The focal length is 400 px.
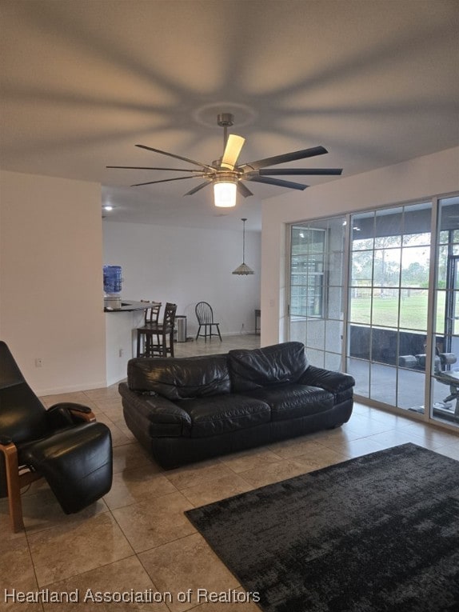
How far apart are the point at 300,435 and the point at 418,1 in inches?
127

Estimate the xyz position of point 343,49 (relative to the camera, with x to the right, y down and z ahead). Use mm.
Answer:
(608, -1370, 2111)

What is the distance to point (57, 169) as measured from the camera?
4431 millimetres

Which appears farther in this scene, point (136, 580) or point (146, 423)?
point (146, 423)

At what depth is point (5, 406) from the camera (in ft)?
9.25

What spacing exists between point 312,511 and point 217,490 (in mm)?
676

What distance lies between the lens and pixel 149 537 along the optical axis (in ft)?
7.46

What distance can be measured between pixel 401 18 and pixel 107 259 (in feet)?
24.5

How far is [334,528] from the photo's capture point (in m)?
2.35

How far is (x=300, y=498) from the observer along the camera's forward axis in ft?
8.73

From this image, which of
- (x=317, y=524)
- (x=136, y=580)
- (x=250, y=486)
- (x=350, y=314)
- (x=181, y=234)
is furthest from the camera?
(x=181, y=234)

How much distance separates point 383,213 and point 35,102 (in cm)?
363

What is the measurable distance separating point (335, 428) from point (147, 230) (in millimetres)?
6424

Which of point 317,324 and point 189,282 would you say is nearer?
point 317,324

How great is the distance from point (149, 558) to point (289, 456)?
1.56m

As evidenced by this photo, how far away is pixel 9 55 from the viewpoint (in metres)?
2.20

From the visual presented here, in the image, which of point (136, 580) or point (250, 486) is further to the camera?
point (250, 486)

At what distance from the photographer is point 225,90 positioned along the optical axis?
257 centimetres

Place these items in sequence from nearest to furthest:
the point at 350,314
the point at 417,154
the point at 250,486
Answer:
the point at 250,486 < the point at 417,154 < the point at 350,314

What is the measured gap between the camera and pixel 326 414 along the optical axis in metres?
3.78

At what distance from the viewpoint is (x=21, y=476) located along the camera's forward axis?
235cm

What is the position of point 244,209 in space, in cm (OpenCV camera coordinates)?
(26, -172, 703)

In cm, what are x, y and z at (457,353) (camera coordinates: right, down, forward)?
(225, 47, 390)
